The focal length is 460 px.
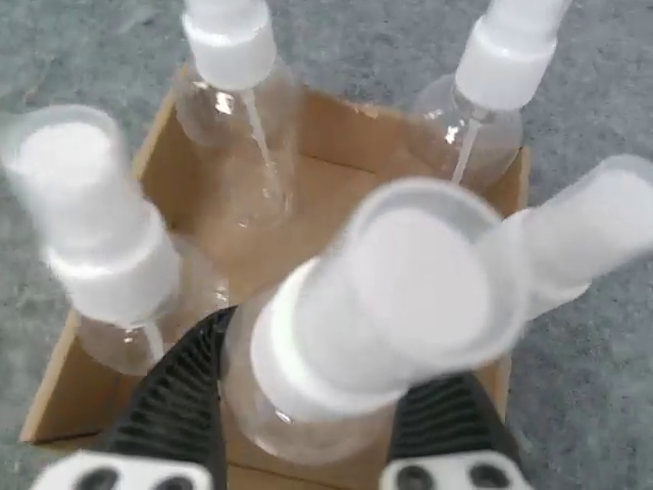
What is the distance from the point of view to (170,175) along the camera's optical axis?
0.773 feet

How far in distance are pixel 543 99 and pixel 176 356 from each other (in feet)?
0.923

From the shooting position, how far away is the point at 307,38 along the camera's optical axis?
12.55 inches

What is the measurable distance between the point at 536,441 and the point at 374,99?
21.1 centimetres

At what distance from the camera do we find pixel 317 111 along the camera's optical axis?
0.810 feet

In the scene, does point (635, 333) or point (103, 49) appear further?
point (103, 49)

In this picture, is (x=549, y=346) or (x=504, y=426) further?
(x=549, y=346)

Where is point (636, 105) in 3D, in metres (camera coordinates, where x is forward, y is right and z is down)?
(0.296, 0.193, -0.090)

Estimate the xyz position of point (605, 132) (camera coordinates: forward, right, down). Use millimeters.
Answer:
(288, 168, -70)

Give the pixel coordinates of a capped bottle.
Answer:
(398, 296)

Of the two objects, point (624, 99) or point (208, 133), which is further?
point (624, 99)

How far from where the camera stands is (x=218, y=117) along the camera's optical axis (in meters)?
0.171

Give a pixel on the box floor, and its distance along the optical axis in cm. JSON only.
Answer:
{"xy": [327, 195], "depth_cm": 26.9}

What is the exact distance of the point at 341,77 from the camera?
30.1 centimetres

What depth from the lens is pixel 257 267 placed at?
0.822 feet

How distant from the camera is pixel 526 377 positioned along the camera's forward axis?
0.218 m

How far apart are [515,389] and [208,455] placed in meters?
0.173

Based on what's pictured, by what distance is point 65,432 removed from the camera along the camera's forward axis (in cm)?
17.9
